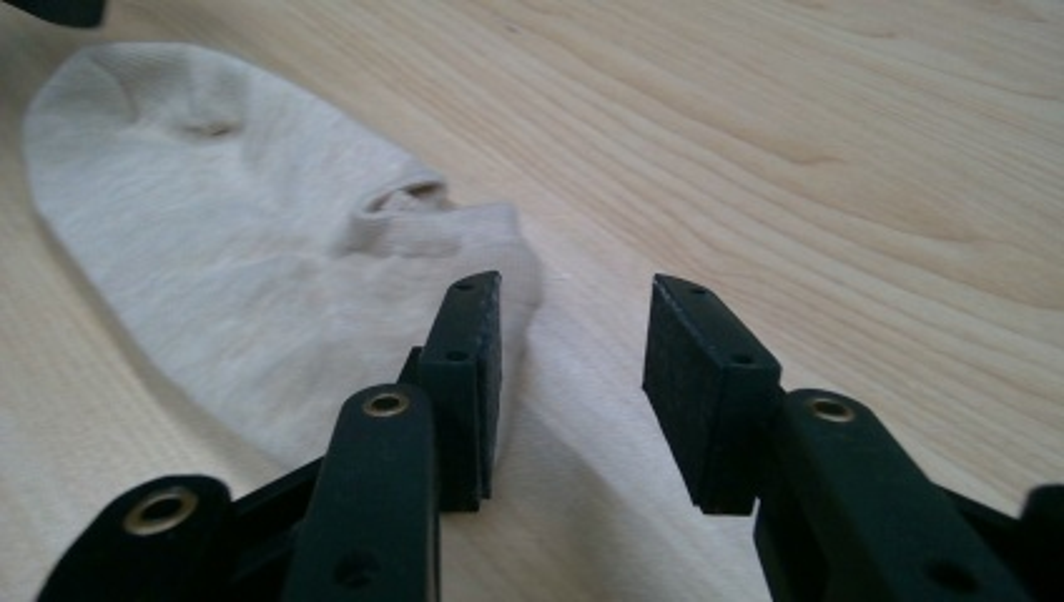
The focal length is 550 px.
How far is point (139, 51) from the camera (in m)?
0.173
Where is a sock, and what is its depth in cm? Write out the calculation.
Pixel: (272, 242)
Edges: (186, 394), (342, 116)
Size in the image = √((342 − 186)² + (394 − 116)²) = 319 px
Actual size ≈ 8.9 cm
Distance from the camera = focal length × actual size ÷ size in the image = 550 × 8.9 ÷ 319 = 15.3 cm
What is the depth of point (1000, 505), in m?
0.125
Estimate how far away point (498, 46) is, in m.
0.220
